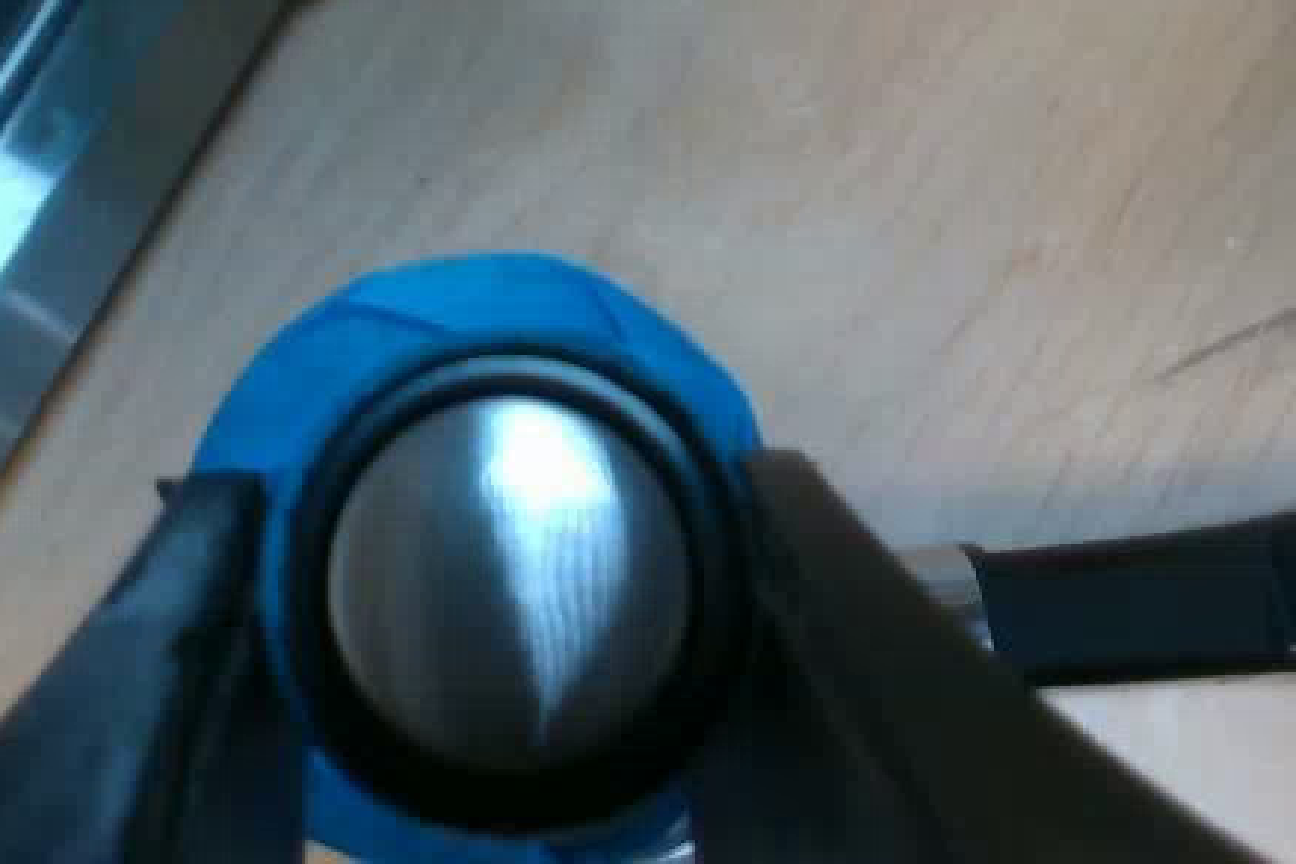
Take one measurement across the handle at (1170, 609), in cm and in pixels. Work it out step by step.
Physical size ≈ 2.0 cm
Opposite edges: (1166, 538), (1174, 677)
Size in the image = √((1174 - 1166)² + (677 - 538)²) = 139 px
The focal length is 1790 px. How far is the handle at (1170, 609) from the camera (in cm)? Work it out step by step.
Depth = focal length × physical size / size in the image = 1790 × 2.0 / 139 = 25.8 cm
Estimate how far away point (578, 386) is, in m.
0.091
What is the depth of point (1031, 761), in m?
0.079
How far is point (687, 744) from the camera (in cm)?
8.6
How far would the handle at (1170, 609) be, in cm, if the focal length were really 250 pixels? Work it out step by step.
Depth = focal length × physical size / size in the image = 250 × 2.0 / 139 = 3.6 cm
